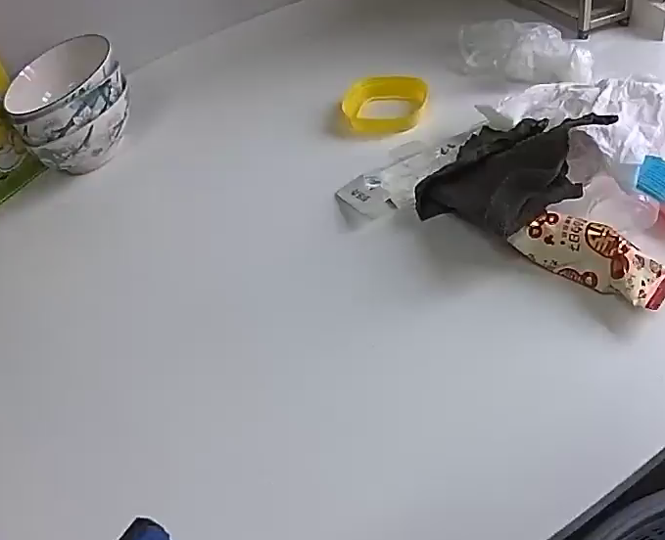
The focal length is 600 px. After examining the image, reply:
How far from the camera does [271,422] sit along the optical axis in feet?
1.090

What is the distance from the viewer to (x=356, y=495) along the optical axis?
0.293 m

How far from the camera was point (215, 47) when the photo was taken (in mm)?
635

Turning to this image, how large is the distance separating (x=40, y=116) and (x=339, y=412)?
37.6cm

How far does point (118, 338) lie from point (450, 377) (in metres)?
0.228

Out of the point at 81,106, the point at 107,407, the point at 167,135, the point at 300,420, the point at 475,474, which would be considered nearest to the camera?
the point at 475,474

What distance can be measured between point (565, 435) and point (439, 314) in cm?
10.8

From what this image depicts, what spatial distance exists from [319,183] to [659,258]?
25.8 centimetres

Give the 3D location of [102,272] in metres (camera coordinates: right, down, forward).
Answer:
(-0.182, -0.002, 0.450)

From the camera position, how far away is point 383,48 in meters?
0.610

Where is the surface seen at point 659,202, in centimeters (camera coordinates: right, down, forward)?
(19.4, -4.7, 32.2)

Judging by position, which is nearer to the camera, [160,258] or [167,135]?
[160,258]

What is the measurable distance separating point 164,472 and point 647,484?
317mm

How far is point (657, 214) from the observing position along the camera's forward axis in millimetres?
349

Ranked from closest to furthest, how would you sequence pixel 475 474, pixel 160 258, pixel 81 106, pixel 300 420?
pixel 475 474 → pixel 300 420 → pixel 160 258 → pixel 81 106

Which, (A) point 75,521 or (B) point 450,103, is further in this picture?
(B) point 450,103

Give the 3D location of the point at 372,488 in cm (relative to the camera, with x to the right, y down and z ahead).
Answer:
(1.9, 11.2, 29.4)

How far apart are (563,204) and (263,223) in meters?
0.215

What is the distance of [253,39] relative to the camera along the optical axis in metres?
0.648

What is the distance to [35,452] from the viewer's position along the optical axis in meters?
0.349

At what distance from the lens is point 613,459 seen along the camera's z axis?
27.7 centimetres

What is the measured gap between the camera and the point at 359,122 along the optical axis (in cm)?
50.1

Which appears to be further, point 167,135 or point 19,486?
point 167,135
